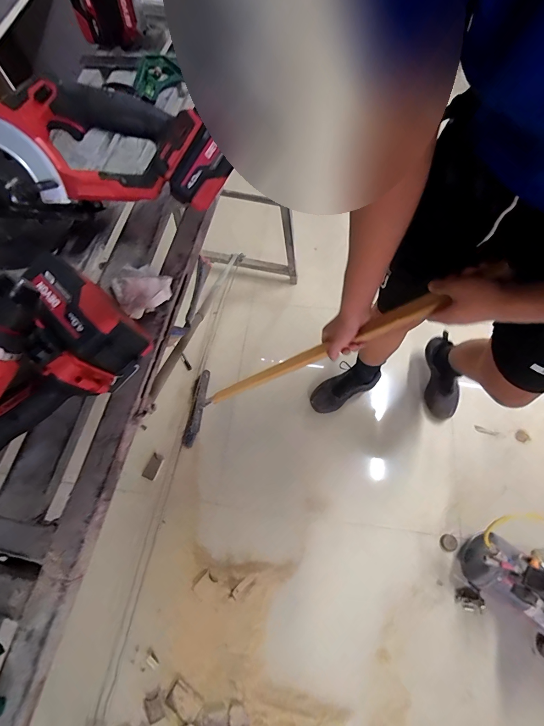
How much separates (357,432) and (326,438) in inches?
4.56

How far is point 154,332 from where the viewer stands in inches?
15.66

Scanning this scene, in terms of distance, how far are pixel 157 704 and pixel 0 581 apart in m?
1.00

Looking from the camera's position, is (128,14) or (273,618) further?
(273,618)

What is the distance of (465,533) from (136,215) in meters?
1.26

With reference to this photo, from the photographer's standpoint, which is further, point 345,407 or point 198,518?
point 345,407

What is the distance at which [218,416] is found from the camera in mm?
1219

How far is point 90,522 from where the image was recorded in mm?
323

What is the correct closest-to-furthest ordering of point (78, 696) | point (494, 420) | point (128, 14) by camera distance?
point (128, 14), point (78, 696), point (494, 420)

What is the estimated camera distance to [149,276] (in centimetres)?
40.1

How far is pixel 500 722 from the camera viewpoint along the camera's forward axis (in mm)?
919

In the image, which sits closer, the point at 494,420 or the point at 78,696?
the point at 78,696

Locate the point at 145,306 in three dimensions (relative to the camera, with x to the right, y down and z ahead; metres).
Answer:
(-0.147, -0.065, 0.392)

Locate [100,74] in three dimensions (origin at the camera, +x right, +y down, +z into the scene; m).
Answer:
(-0.301, -0.505, 0.590)

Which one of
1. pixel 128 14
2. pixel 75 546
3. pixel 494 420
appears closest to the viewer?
pixel 75 546

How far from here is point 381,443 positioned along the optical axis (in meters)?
1.21

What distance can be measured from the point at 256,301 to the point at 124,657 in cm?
127.9

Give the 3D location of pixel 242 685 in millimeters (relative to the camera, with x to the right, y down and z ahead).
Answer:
(-84, 919, 959)

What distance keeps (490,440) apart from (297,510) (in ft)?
2.40

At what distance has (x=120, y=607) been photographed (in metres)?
1.01

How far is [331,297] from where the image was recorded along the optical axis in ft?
4.77

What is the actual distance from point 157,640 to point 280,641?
1.205ft

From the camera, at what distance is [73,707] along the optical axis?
92.4 cm
